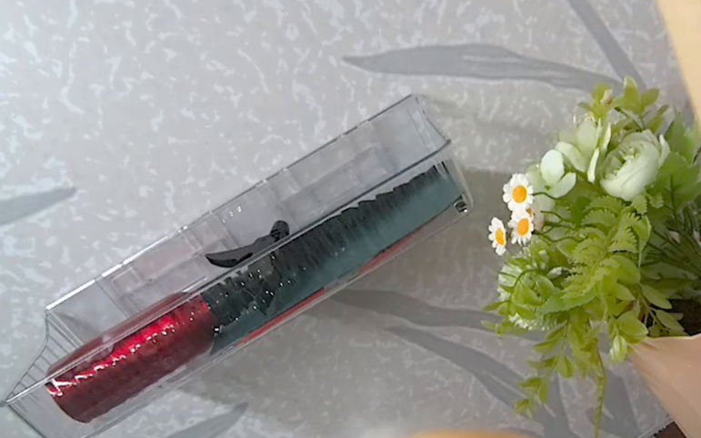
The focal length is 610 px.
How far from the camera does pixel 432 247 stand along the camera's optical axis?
587 millimetres

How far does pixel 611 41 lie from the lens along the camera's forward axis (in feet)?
1.779

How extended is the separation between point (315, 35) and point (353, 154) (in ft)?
0.309

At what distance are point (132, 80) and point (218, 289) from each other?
176 millimetres

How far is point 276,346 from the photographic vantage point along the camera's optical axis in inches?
23.90

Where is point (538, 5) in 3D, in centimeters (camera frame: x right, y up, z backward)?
(16.8, 17.6, -53.7)

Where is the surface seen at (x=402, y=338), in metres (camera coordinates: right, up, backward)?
(0.053, -0.110, -0.606)

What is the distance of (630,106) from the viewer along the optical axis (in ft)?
1.472

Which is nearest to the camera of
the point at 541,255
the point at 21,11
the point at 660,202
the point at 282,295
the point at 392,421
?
the point at 660,202

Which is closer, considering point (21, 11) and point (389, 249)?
point (389, 249)

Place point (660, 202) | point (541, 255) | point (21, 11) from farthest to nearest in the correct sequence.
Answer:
point (21, 11)
point (541, 255)
point (660, 202)

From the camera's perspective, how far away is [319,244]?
0.479 m

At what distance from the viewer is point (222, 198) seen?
1.896ft

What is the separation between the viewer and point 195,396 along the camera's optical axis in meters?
0.619

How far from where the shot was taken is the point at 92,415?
502 mm

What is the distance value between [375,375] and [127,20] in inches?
13.61

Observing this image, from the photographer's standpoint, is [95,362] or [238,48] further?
[238,48]

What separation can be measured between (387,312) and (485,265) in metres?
0.103

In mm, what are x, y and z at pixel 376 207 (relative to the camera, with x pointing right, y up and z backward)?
(23, 7, -476)

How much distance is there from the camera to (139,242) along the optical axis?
1.927ft

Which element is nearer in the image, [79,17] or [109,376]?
[109,376]

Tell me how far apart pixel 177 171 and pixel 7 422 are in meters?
0.260

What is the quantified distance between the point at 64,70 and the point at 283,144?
0.529 ft
